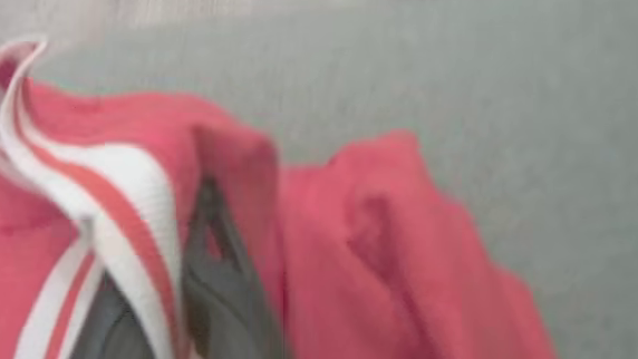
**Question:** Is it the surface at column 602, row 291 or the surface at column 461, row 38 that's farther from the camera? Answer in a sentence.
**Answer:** Looking at the surface at column 602, row 291 and the surface at column 461, row 38, the one further back is the surface at column 461, row 38.

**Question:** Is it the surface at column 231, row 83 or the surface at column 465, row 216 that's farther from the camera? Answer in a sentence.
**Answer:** Looking at the surface at column 231, row 83 and the surface at column 465, row 216, the one further back is the surface at column 231, row 83.

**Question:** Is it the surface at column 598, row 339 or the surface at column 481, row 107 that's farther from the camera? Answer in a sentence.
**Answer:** Looking at the surface at column 598, row 339 and the surface at column 481, row 107, the one further back is the surface at column 481, row 107.

